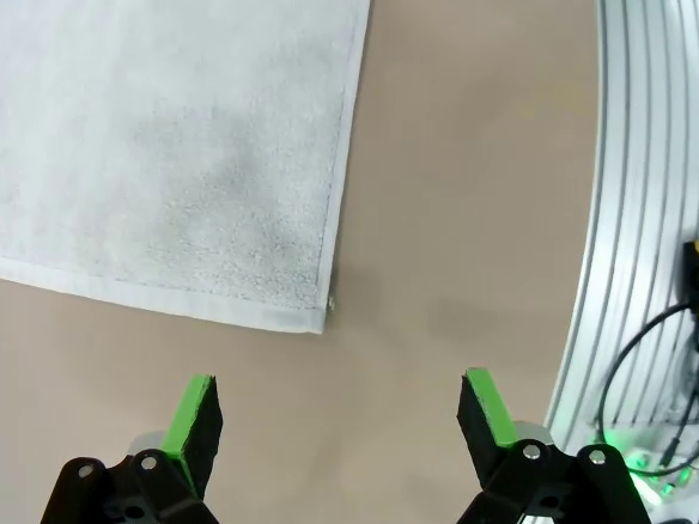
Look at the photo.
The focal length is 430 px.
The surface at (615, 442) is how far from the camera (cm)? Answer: About 39.9 cm
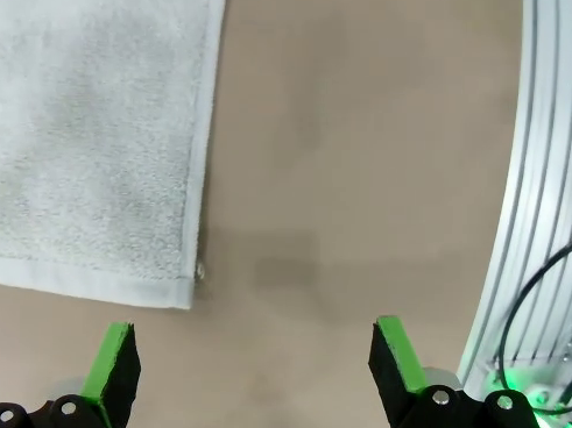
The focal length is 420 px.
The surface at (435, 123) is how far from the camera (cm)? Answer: About 19.5 cm
